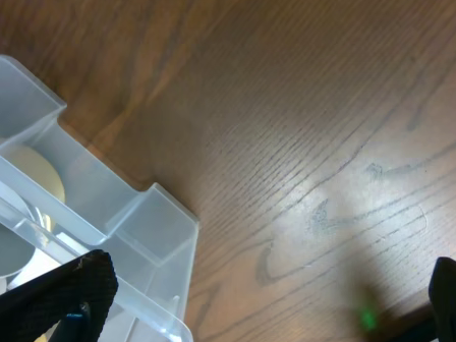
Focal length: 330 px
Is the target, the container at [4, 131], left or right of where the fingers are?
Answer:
Left.
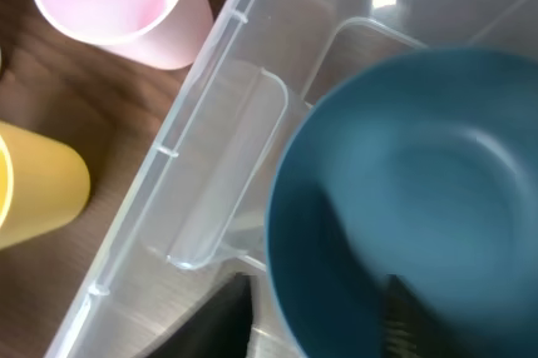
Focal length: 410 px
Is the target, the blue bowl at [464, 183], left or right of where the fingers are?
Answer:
Right.
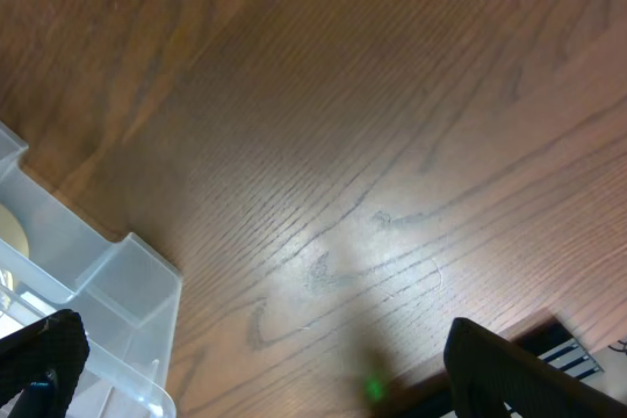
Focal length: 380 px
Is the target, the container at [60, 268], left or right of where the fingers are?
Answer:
Left.
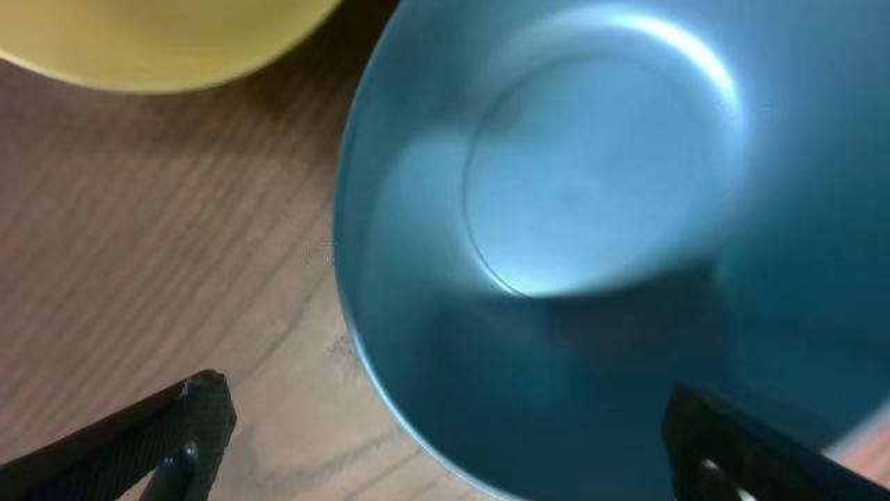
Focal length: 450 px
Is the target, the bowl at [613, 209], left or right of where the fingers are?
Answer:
Right.
